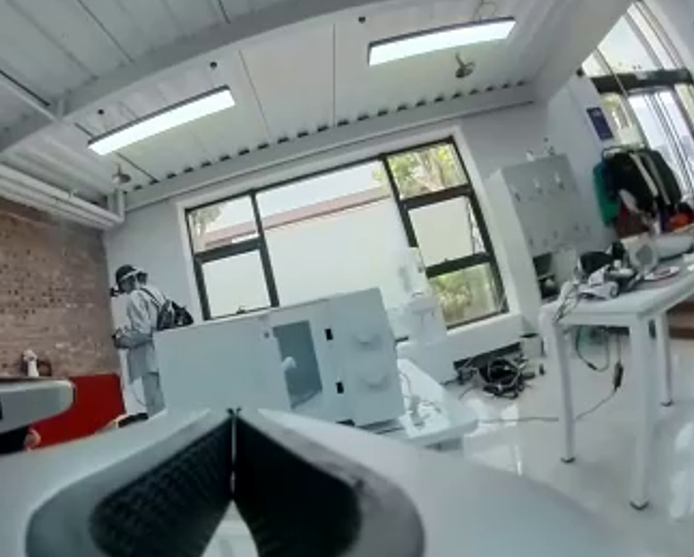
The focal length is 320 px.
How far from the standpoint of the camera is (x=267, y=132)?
10.359 feet

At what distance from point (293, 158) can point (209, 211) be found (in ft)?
4.052

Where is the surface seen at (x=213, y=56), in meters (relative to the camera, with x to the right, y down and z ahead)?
(-0.769, -1.439, 1.691)

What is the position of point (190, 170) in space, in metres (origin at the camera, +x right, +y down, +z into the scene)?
(-1.780, -1.273, 3.349)

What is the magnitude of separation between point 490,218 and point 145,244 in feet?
13.554

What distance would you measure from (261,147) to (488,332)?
323.5 centimetres

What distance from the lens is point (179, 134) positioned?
261.8cm

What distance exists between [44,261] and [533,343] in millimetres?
4952

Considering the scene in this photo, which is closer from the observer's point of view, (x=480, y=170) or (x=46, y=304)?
(x=46, y=304)

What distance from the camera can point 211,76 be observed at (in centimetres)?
207.0

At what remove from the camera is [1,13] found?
29.38 inches

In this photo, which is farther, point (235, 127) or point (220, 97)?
point (235, 127)

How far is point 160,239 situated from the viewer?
11.350 ft

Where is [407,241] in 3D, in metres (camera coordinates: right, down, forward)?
(0.693, -0.409, 3.848)

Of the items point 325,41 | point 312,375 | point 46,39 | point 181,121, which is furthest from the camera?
point 325,41

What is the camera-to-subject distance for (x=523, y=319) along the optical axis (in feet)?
11.994

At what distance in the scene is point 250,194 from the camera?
146.82 inches

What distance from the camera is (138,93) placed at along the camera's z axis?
1.897 m

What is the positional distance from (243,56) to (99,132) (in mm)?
1446

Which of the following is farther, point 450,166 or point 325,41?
point 450,166

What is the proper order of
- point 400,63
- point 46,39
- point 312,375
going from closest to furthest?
point 312,375 < point 46,39 < point 400,63

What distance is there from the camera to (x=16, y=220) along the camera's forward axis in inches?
76.60

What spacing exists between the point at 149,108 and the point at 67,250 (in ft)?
6.353
